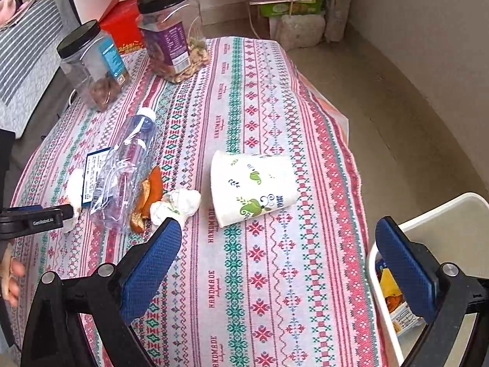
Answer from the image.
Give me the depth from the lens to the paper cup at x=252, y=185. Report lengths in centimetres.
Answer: 22.8 centimetres.
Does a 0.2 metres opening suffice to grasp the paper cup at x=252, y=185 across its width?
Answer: Yes.
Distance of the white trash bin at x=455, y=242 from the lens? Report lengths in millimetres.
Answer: 311 millimetres.
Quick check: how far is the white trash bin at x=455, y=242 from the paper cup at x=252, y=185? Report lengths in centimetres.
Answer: 36.2 centimetres.
